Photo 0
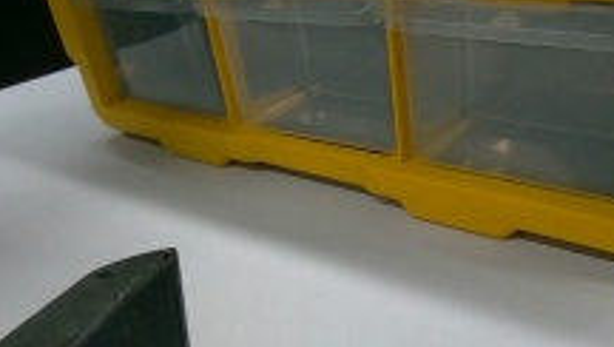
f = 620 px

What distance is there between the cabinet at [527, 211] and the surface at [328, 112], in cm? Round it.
13 centimetres

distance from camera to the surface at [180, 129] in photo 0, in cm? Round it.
41 centimetres

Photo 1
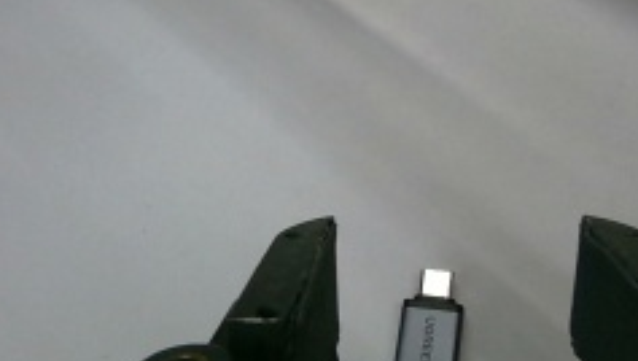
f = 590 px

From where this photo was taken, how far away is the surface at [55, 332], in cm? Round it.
16 centimetres

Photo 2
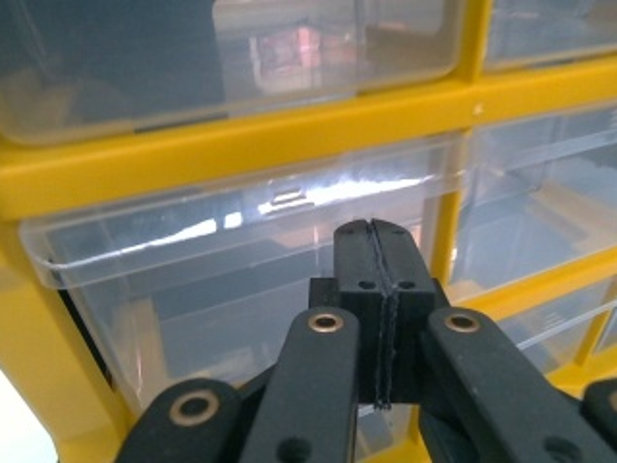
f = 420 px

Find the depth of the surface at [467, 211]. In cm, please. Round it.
15 centimetres

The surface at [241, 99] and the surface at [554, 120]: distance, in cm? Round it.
10 centimetres

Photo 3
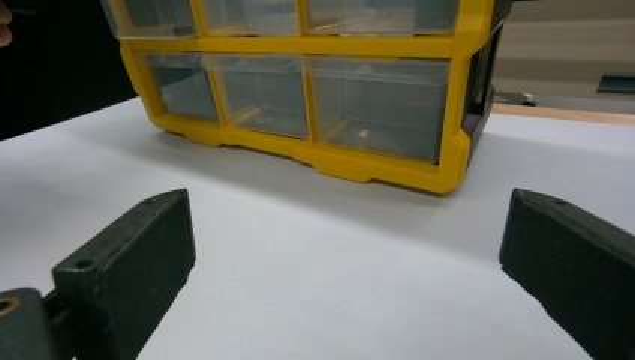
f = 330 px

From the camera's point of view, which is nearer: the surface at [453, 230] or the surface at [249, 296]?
the surface at [249, 296]

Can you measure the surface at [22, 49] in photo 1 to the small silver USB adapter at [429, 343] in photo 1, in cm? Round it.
16 centimetres

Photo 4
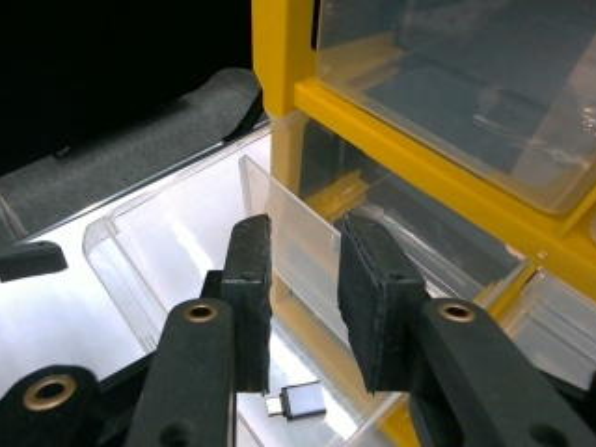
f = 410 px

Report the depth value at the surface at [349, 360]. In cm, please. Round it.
29 centimetres

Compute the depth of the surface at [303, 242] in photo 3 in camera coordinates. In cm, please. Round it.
23 centimetres

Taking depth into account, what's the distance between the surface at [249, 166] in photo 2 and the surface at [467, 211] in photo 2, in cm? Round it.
8 centimetres

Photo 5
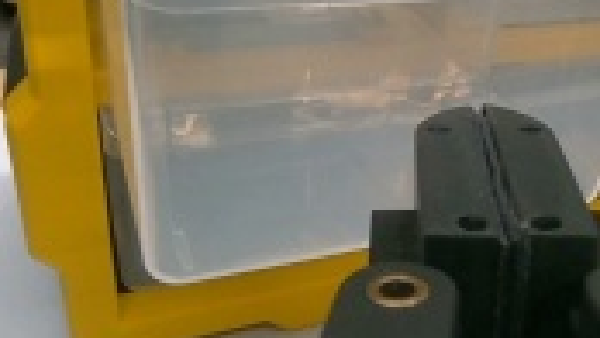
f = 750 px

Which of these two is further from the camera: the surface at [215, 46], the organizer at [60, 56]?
the organizer at [60, 56]

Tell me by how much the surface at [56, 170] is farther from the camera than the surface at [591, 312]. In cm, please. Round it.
16 centimetres

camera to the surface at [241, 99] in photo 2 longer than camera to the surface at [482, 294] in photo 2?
no

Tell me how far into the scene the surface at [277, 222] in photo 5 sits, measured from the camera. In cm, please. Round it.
16 centimetres

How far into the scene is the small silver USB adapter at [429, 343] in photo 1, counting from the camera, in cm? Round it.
13 centimetres

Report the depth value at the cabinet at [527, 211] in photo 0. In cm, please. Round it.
26 centimetres

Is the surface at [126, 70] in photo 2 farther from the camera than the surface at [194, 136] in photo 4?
no

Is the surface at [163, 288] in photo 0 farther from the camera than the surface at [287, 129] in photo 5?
no

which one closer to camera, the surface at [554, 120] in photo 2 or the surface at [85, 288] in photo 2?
the surface at [85, 288] in photo 2

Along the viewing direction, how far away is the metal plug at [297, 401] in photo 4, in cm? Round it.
18 centimetres

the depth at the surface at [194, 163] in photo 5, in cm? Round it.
15 centimetres

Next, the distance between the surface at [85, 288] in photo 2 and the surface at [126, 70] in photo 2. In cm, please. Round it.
5 centimetres

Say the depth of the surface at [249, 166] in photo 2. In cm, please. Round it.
10 centimetres

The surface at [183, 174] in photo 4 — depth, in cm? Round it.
17 centimetres

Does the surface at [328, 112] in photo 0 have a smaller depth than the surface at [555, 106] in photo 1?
no

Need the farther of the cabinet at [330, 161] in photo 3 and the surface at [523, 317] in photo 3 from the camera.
the cabinet at [330, 161] in photo 3

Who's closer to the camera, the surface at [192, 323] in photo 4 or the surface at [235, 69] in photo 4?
the surface at [192, 323] in photo 4

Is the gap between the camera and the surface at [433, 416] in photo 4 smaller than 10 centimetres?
yes

